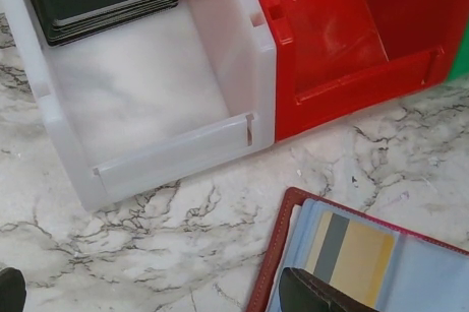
Quick question: does the card holder located at (x=438, y=278) need to move left to line up with the motionless gripper? Return JSON.
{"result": true}
which way from the gold credit card is the gripper in the image, left or right? Return JSON.
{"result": "left"}
If the gold credit card stays put, which way does the white bin located at (x=154, y=92) go to reach it, right or left? Return JSON.
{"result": "right"}
